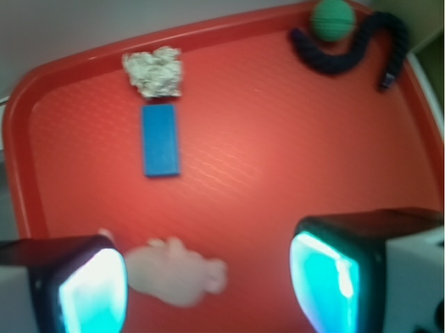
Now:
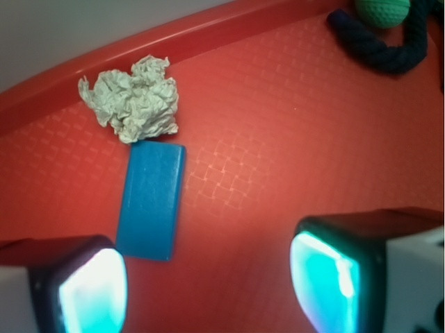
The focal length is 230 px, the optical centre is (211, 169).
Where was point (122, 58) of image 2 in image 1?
[148, 46]
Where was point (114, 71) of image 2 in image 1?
[143, 53]
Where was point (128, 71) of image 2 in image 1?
[152, 53]
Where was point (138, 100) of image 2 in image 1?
[155, 71]
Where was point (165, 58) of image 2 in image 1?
[175, 49]
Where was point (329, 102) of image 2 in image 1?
[281, 88]
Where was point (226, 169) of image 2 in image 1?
[206, 123]
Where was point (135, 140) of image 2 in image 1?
[151, 95]
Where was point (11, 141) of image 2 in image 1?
[67, 91]
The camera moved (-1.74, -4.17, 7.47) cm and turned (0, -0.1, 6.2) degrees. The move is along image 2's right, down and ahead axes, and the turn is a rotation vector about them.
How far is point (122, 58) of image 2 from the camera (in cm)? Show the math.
In image 1: (148, 46)
Lens distortion: too large to triangulate
Estimated depth ≈ 13.1 cm
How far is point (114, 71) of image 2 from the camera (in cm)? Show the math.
In image 1: (143, 53)
Lens distortion: small
With the camera's turn undone = (143, 53) rotated by (0, 0.1, -6.2) degrees = (131, 61)
Disparity in x = 131 - 114 = 17 px
Pixels from centre = 131 - 211 = -80 px
Depth = (focal length · move right - pixels from centre · move ahead) / disparity = (230 · (-1.74) - (-80) · 7.47) / 17 = (-400.2 - (-597.6)) / 17 = 197.4 / 17 = 11.6 cm
